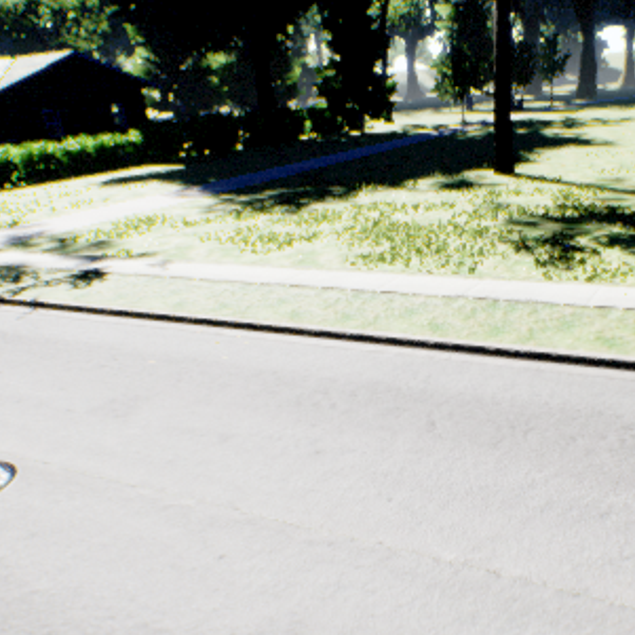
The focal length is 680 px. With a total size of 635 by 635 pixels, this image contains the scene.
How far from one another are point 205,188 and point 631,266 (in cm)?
2229

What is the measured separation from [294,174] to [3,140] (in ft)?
72.0

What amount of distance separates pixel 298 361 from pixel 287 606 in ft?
17.2

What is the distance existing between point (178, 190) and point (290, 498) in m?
26.6

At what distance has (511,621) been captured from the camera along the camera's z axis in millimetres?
4501

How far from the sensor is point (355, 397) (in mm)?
8626

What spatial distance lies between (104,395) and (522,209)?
13504 millimetres

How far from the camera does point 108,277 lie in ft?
54.0

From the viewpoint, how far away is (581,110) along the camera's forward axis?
6324 centimetres

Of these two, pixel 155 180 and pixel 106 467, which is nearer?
pixel 106 467

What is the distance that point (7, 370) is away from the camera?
37.7ft

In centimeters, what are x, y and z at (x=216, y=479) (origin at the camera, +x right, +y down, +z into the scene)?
(-100, 170, 719)

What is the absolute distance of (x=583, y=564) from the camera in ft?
16.1

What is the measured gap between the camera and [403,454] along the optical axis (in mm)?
7040

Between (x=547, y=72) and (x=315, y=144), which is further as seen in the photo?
(x=547, y=72)

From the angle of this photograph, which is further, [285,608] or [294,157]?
[294,157]

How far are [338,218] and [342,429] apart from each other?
13984mm

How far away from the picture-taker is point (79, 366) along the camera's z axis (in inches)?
443

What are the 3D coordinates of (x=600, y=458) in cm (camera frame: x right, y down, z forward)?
(285, 142, 630)

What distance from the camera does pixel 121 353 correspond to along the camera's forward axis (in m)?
11.6

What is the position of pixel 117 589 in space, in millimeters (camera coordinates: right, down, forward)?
(-1594, 2247, 5740)

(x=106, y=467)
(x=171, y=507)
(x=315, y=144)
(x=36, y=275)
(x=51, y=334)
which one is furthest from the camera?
(x=315, y=144)

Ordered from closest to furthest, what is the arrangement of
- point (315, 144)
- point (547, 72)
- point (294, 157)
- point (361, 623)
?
point (361, 623), point (294, 157), point (315, 144), point (547, 72)
